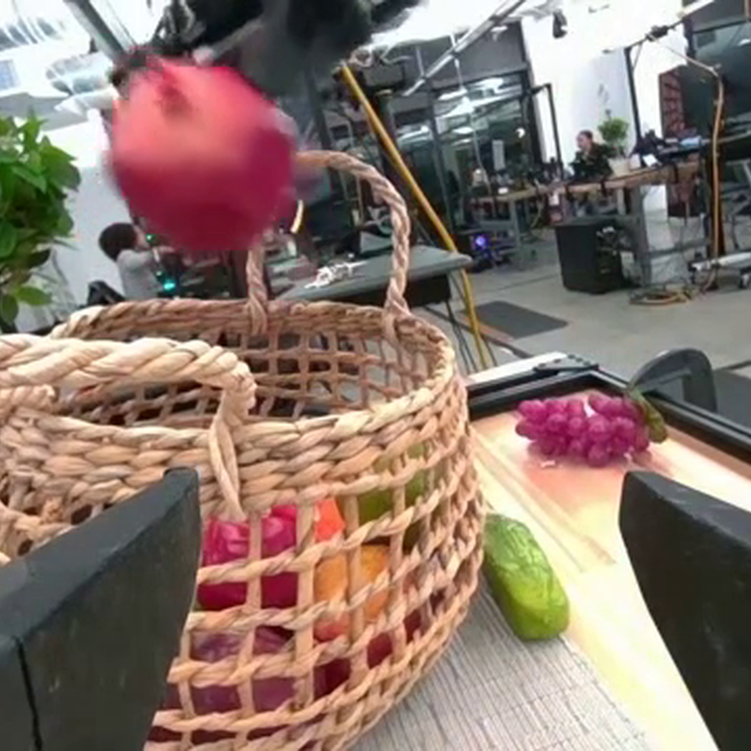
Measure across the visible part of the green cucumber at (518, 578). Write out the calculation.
Physical size ≈ 3.8 cm
Edge pixels: (493, 592), (548, 562)
Size in the image = √((548 − 493)² + (592 − 562)²) = 63 px
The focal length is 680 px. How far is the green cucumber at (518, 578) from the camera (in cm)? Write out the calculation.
Distance from the camera = focal length × physical size ÷ size in the image = 680 × 3.8 ÷ 63 = 41.0 cm
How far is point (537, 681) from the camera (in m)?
0.364
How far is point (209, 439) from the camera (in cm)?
23.7
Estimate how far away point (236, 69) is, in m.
0.305
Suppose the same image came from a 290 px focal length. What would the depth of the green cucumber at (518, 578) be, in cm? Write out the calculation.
Distance from the camera = focal length × physical size ÷ size in the image = 290 × 3.8 ÷ 63 = 17.5 cm
